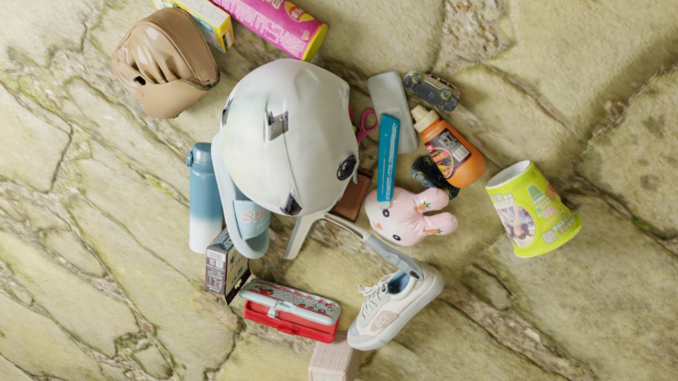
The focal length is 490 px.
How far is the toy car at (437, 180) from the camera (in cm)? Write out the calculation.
Edge pixels: (415, 160), (451, 199)
Physical span across the line of sight ≈ 8.9 cm
Span in pixels = sqrt((451 - 415)^2 + (199 - 160)^2) = 53 px
Depth = focal length * physical span / span in pixels = 490 * 8.9 / 53 = 82.3 cm
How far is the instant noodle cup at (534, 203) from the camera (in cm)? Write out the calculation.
Edge pixels: (512, 165), (554, 249)
Physical span across the line of sight ≈ 14.7 cm
Span in pixels = sqrt((554 - 512)^2 + (249 - 165)^2) = 94 px
Depth = focal length * physical span / span in pixels = 490 * 14.7 / 94 = 76.6 cm
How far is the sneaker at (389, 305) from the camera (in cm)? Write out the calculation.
Edge pixels: (351, 347), (434, 267)
Physical span across the line of sight ≈ 21.6 cm
Span in pixels = sqrt((434 - 351)^2 + (347 - 267)^2) = 115 px
Depth = focal length * physical span / span in pixels = 490 * 21.6 / 115 = 92.0 cm
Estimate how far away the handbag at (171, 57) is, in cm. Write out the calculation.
Edge pixels: (136, 23), (196, 101)
Physical span across the line of sight ≈ 16.1 cm
Span in pixels = sqrt((196 - 136)^2 + (101 - 23)^2) = 98 px
Depth = focal length * physical span / span in pixels = 490 * 16.1 / 98 = 80.5 cm
